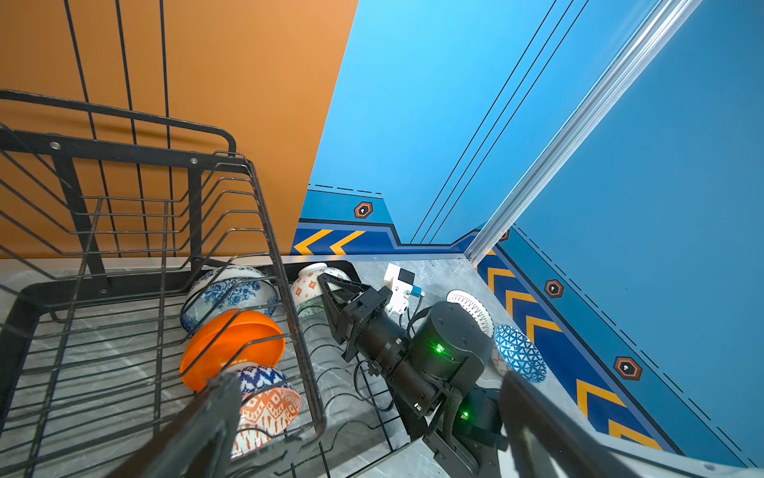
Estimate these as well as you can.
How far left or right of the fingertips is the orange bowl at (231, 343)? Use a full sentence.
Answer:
Lining my fingers up with the orange bowl at (231, 343) takes a sideways move of 156 mm left.
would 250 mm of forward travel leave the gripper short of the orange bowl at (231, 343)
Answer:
No
